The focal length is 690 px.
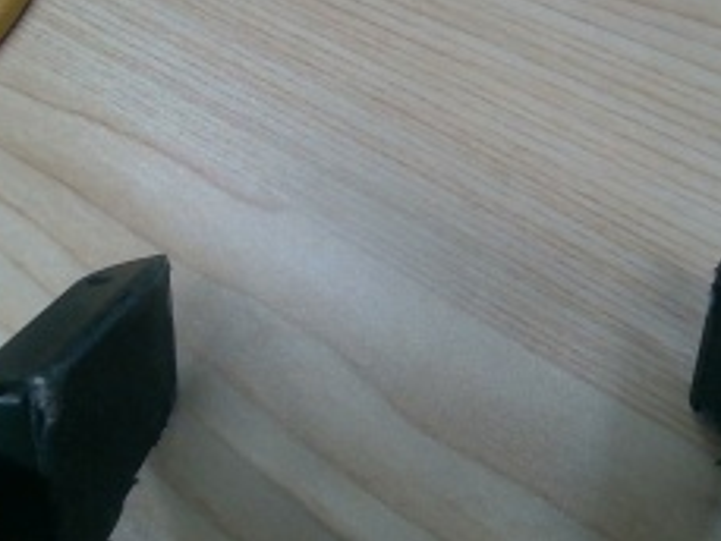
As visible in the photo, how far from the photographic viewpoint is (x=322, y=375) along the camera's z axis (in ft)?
0.435

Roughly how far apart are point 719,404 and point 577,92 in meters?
0.089

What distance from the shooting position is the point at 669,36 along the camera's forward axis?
164 millimetres

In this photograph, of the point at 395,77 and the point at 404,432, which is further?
the point at 395,77

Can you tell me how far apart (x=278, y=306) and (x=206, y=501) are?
0.130 ft

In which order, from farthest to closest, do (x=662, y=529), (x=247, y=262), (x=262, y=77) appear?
1. (x=262, y=77)
2. (x=247, y=262)
3. (x=662, y=529)

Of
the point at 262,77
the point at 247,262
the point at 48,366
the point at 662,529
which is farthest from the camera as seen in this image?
the point at 262,77

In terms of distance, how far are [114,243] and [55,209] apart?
0.70 inches

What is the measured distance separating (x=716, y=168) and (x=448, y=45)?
0.222 ft

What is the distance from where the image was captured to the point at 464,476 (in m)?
0.123

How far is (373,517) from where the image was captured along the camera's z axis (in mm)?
121

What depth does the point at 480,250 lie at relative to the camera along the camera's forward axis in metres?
0.142

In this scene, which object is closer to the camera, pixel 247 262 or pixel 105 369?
pixel 105 369

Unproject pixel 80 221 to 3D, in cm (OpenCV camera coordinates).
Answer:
(-6.2, -1.1, 15.2)

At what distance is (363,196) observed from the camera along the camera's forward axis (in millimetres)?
150

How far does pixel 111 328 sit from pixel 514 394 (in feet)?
0.254

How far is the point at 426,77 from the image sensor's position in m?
0.163

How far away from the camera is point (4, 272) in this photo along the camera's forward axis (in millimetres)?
148

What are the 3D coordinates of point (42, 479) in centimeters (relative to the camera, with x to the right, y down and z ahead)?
(-3.1, 2.1, 6.7)

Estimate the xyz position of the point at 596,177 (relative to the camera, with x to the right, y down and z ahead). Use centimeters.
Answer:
(5.1, -2.0, 14.8)

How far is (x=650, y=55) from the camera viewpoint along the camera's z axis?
16.2 centimetres
